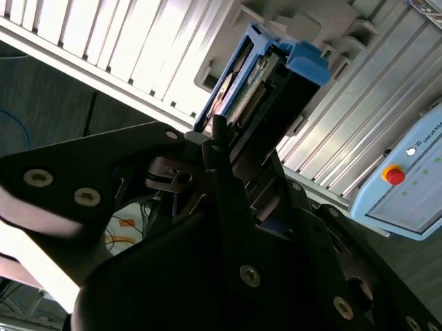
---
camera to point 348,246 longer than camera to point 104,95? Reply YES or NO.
NO.

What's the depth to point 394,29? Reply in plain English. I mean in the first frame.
41.6 centimetres from the camera.

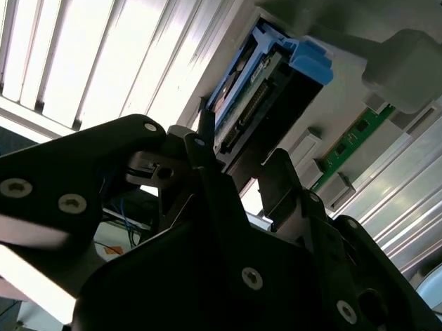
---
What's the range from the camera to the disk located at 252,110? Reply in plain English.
Roughly 12.2 centimetres.

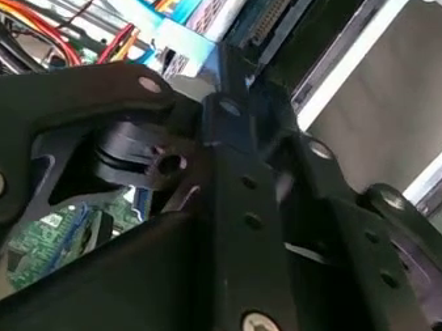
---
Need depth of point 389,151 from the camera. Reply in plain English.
Maybe 22.1 centimetres.

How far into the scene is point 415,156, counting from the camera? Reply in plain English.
Estimated at 19.2 centimetres.

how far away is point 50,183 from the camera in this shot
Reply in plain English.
Roughly 9.8 centimetres.

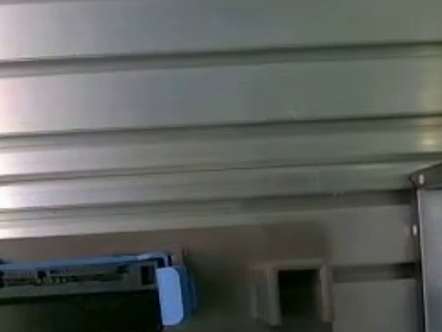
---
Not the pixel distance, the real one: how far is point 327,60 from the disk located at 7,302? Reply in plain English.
I'd say 24.1 centimetres.

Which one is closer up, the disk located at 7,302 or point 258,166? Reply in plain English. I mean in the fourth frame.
The disk located at 7,302.

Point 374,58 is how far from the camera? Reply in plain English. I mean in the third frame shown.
Depth: 27.5 centimetres.

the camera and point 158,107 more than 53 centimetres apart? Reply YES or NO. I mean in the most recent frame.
NO.

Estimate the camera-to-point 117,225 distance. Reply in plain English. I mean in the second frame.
Approximately 130.6 centimetres.

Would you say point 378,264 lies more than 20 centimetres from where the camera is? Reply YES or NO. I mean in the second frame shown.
NO.

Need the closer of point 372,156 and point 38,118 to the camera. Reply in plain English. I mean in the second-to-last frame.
It looks like point 38,118 is nearer.

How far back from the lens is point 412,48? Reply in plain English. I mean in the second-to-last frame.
The depth is 23.8 centimetres.

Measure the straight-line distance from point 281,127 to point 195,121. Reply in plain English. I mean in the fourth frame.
It comes to 4.6 centimetres.

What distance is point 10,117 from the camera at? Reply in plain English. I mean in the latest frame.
That's 35.1 centimetres.

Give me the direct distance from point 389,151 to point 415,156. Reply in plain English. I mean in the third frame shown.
~3.0 centimetres

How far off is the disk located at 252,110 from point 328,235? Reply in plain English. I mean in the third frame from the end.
It comes to 6.0 centimetres.

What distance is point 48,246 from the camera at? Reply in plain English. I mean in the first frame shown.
I'd estimate 6.7 centimetres.

